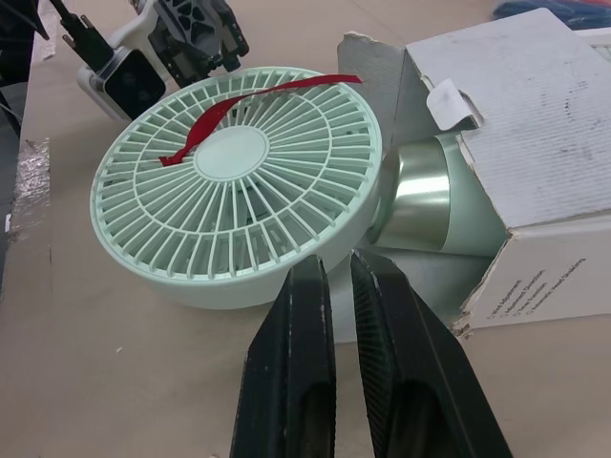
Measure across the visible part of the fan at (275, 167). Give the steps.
Real span: about 13.7 cm
Opposite edges: (114, 256), (373, 114)
Span in the image = sqrt((373 - 114)^2 + (256 - 114)^2) = 295 px
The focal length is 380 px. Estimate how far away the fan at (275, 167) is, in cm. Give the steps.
Depth = focal length * real span / span in the image = 380 * 13.7 / 295 = 17.6 cm
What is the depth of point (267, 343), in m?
0.067
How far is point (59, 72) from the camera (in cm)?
39.5
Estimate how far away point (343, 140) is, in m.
0.178
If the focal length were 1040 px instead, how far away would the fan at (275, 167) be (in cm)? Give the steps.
Depth = focal length * real span / span in the image = 1040 * 13.7 / 295 = 48.3 cm
